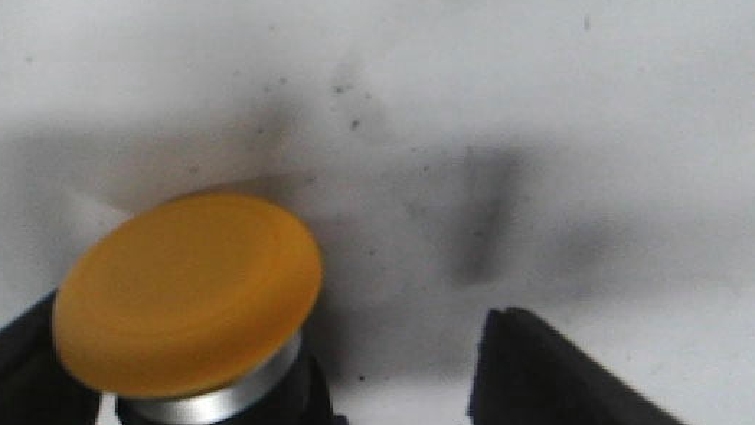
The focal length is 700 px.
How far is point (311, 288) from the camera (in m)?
0.097
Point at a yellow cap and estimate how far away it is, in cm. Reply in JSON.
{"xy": [195, 291], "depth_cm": 9.3}
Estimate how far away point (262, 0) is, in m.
0.099
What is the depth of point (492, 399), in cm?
11.1
